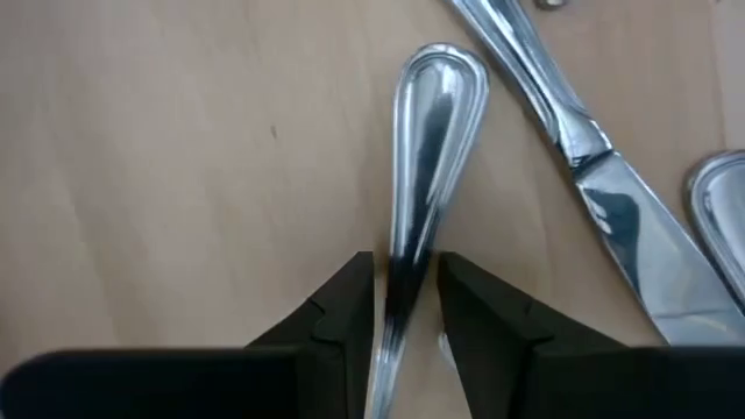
the knife seen at (605,210) offset above or below gripper aim (wrist camera) - Up 2.1 centimeters.
the knife seen at (605,210) offset from gripper (L/R) - Right 5.2 centimeters.
